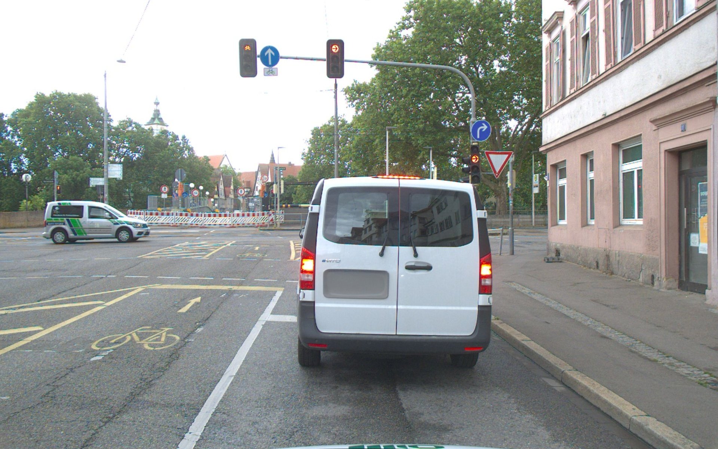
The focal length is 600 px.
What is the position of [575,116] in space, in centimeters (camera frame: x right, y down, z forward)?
(546, -259, 1565)

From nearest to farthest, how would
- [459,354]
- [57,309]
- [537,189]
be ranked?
[459,354], [57,309], [537,189]

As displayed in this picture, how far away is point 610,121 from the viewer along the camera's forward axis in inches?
523

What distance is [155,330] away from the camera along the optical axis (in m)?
8.13

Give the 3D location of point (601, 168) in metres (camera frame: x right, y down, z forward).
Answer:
(5.53, -1.17, 14.08)

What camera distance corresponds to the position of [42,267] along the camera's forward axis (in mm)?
17196

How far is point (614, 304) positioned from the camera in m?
10.8

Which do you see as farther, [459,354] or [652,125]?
[652,125]

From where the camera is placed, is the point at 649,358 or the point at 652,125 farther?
the point at 652,125

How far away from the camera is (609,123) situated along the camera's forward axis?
13.4m

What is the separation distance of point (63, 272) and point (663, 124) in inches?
553

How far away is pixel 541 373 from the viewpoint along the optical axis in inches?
251

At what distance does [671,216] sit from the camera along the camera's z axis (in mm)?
11343

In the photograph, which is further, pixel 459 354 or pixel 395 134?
pixel 395 134

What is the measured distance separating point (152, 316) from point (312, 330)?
5.00 meters

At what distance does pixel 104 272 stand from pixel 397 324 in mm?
11995

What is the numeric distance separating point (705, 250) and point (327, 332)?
7719 mm

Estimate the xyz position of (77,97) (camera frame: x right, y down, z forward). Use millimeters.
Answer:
(-21163, -8664, 44485)

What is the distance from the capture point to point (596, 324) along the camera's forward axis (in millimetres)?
8931

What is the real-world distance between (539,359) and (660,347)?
189 cm

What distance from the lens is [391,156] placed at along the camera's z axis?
168 feet

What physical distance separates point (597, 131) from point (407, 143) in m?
27.9

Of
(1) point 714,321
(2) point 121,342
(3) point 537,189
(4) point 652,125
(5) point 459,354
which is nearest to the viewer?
(5) point 459,354
